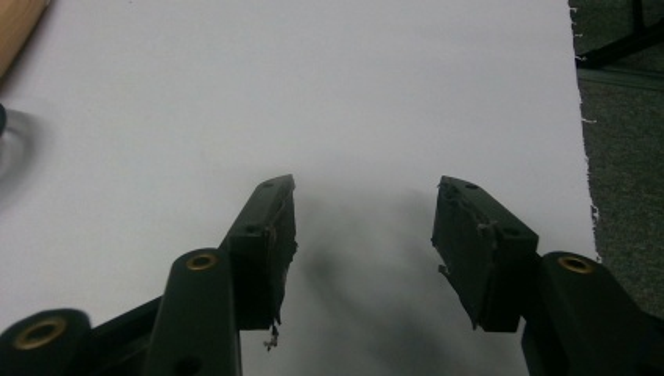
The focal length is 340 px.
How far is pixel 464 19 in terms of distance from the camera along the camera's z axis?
0.184m

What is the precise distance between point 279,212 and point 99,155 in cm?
11.2

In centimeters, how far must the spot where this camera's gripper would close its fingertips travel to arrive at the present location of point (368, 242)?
1.5

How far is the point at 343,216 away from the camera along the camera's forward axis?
0.408ft

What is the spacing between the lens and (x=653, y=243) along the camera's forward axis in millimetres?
755

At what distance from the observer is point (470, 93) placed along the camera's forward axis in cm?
15.3

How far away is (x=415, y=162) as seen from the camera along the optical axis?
0.134m

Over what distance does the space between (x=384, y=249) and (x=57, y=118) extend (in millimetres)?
165

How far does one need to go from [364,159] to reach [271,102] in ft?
0.177

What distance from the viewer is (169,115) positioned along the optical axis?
0.517 feet

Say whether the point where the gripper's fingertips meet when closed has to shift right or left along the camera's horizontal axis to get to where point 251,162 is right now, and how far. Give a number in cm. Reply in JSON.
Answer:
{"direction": "left", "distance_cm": 4.2}

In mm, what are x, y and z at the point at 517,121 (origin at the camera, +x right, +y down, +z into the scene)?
(78, -28, 143)

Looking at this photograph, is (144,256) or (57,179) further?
(57,179)

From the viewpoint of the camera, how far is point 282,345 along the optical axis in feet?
0.338

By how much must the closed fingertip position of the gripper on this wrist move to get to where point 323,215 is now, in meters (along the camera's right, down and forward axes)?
(-0.012, 0.004, 0.013)

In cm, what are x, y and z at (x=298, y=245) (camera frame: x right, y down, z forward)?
(-1.2, 2.0, 12.0)

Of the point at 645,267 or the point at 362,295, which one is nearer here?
the point at 362,295

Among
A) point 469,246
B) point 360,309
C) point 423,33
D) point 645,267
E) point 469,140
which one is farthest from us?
point 645,267

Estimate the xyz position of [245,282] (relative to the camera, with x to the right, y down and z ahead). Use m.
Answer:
(-0.018, 0.020, 0.072)

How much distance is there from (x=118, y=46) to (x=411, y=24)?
0.165 metres

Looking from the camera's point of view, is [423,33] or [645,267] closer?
[423,33]

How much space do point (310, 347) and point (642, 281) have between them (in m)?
0.915

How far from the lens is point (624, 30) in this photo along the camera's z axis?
106.8 cm

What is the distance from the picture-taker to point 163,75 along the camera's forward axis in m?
0.174

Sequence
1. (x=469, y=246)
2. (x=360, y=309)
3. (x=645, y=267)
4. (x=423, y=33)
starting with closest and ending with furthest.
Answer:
(x=469, y=246) < (x=360, y=309) < (x=423, y=33) < (x=645, y=267)

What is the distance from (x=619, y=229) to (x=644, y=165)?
0.718ft

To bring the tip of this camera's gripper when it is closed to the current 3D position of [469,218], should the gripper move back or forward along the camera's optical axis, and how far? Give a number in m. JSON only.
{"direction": "back", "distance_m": 0.033}
